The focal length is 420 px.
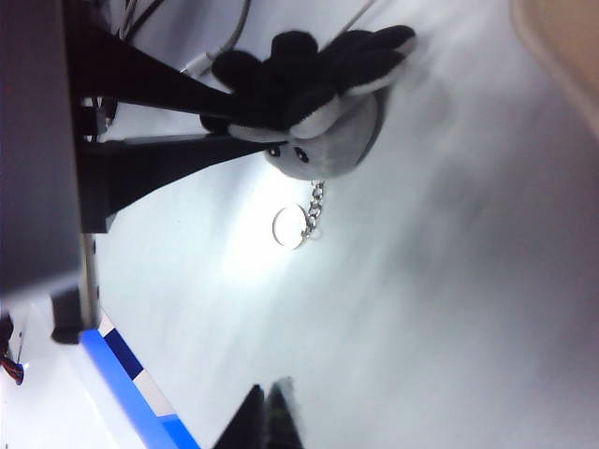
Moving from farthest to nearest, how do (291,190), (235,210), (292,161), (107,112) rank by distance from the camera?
(107,112) > (235,210) > (291,190) > (292,161)

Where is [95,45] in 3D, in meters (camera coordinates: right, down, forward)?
(-0.066, -0.056, 0.136)

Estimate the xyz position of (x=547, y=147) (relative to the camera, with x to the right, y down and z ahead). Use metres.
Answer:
(0.090, -0.028, 0.158)

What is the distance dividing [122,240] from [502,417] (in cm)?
28.5

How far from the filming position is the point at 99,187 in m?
0.147

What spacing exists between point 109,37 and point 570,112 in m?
0.162

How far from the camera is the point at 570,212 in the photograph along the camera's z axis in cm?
15.2

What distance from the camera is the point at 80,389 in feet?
1.164

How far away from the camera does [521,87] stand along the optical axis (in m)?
0.166

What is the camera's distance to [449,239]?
178mm

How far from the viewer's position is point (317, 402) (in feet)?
0.690

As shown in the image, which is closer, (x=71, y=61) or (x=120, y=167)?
(x=71, y=61)

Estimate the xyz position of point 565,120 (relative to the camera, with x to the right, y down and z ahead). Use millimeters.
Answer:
(95, -38, 156)

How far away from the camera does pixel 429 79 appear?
18.9cm

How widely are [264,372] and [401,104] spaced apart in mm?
156

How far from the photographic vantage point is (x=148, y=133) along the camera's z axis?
0.324 meters

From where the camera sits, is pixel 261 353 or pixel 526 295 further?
pixel 261 353

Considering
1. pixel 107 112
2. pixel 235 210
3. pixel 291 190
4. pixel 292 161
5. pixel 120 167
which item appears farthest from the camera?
pixel 107 112

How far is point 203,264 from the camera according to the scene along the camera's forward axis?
0.894 feet

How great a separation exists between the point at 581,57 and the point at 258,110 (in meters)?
0.119

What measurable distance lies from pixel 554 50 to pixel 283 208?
0.141 m

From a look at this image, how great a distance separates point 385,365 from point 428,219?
6.8 centimetres
